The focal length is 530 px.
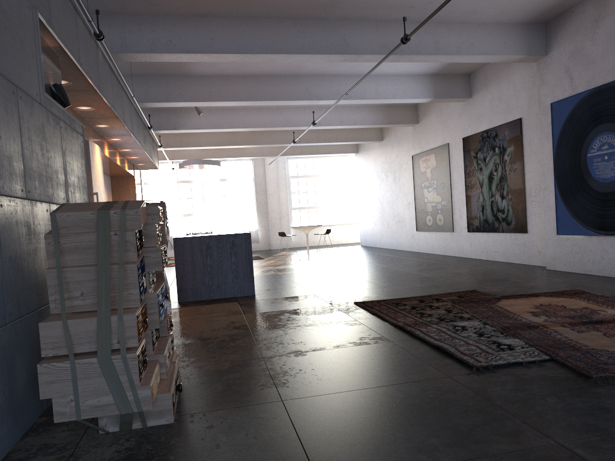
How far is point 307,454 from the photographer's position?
2467 millimetres

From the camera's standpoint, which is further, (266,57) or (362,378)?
(266,57)

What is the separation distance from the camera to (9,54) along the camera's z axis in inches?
126

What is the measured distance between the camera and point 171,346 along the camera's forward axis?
405 centimetres

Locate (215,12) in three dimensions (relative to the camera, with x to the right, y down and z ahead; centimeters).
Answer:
(-154, -310, 717)

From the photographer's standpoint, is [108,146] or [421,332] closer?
[421,332]

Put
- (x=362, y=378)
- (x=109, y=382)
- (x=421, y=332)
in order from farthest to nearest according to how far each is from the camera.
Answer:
(x=421, y=332) → (x=362, y=378) → (x=109, y=382)

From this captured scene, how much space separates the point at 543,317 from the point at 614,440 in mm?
2659

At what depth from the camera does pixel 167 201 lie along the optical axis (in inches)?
824

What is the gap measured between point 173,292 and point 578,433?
769 cm

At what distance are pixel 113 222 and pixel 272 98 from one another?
7.94m

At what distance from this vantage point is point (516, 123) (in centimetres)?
985

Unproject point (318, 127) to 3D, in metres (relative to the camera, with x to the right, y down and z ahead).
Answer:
(-0.32, -2.96, 13.75)

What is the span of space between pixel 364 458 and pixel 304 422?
55cm

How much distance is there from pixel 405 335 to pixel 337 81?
7.24 meters

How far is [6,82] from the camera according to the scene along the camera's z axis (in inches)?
122

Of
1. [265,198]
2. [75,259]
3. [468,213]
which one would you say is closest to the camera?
[75,259]

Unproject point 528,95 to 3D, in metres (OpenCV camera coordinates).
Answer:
(3.52, -2.60, 9.44)

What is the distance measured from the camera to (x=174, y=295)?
28.9 ft

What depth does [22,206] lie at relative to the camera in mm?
3217

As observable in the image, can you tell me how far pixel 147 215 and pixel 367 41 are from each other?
5.51m

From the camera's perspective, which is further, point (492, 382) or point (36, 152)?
point (36, 152)

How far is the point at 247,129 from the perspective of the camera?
13336 mm
